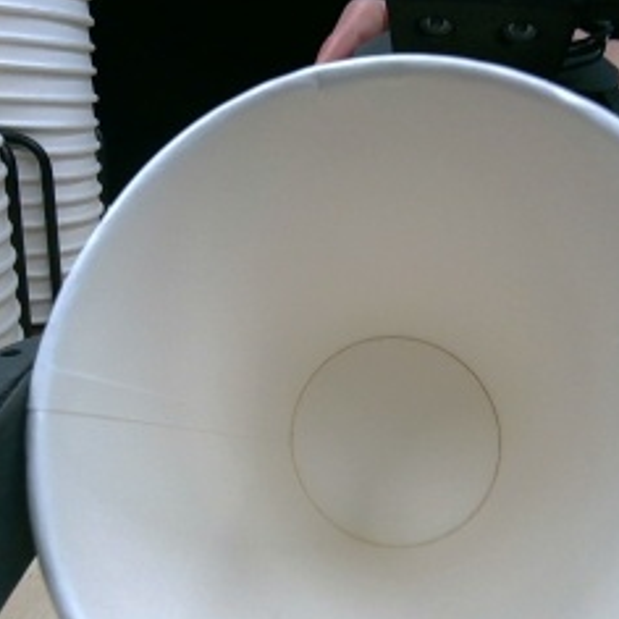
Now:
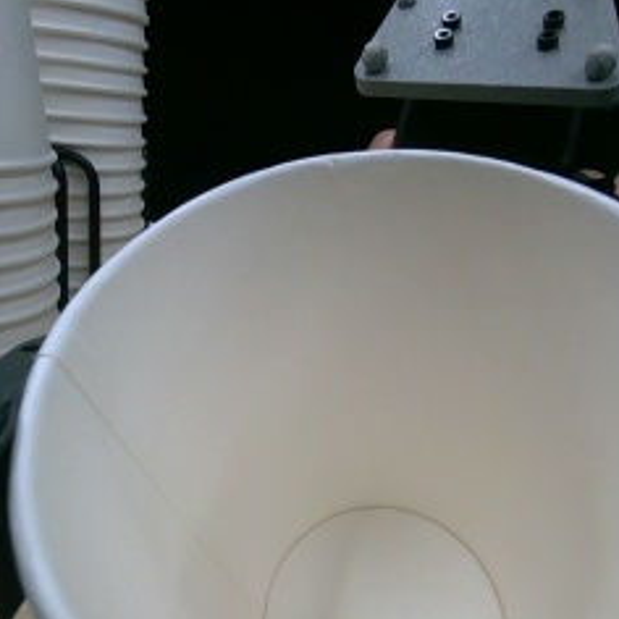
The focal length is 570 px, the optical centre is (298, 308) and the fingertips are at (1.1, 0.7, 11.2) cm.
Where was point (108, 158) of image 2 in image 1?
[60, 140]
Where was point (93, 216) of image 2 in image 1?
[47, 201]
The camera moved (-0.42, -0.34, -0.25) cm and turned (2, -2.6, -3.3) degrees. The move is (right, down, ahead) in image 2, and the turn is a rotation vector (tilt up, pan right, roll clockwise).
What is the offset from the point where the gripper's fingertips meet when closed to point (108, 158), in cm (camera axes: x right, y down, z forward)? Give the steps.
Match in image 1: (60, 140)
Lens distortion: small
Without the rotation = (60, 140) rotated by (-2, 2.6, 3.3) degrees = (101, 152)
Parallax in x = 101 - 108 = -7 px, too small to triangulate
Depth by eye: about 33.0 cm
Right of the camera = (x - centre x) * depth / focal length = (108 - 298) * 33.0 / 570 = -11.0 cm
Down from the camera = (y - centre y) * depth / focal length = (158 - 308) * 33.0 / 570 = -8.7 cm
Offset = (right, down, depth) - fingertips = (-11.0, -8.7, 33.0) - (1.1, 0.7, 11.2) = (-12.1, -9.4, 21.8) cm
If I closed now, would that point be between the fingertips? no
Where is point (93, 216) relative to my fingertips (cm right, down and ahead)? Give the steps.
Match in image 1: (47, 201)
Lens distortion: small
Without the rotation = (47, 201) rotated by (-2, 2.6, 3.3) degrees = (85, 210)
Parallax in x = 85 - 93 = -8 px, too small to triangulate
Depth by eye: about 32.8 cm
Right of the camera = (x - centre x) * depth / focal length = (93 - 298) * 32.8 / 570 = -11.8 cm
Down from the camera = (y - centre y) * depth / focal length = (216 - 308) * 32.8 / 570 = -5.3 cm
Offset = (right, down, depth) - fingertips = (-11.8, -5.3, 32.8) - (1.1, 0.7, 11.2) = (-12.9, -6.0, 21.6) cm
If I closed now, would that point be between the fingertips? no
